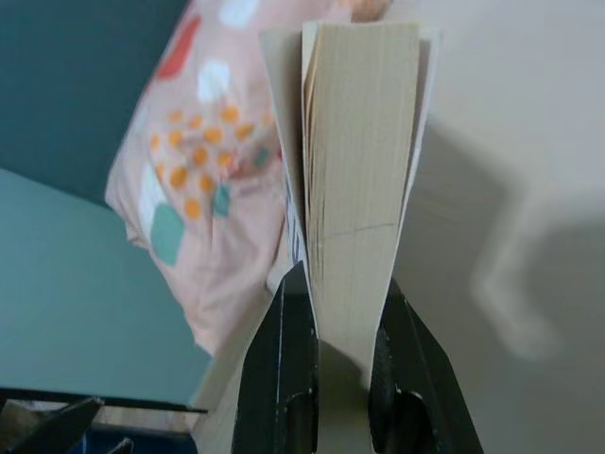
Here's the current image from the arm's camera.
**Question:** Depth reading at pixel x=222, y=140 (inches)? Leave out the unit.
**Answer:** 12.4

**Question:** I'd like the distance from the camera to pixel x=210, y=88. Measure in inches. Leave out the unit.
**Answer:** 12.6

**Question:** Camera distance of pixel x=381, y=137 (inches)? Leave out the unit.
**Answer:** 2.5

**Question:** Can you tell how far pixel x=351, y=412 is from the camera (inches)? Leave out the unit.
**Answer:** 3.0

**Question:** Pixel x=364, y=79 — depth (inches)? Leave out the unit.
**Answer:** 2.4

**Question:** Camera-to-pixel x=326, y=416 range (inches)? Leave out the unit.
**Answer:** 3.0

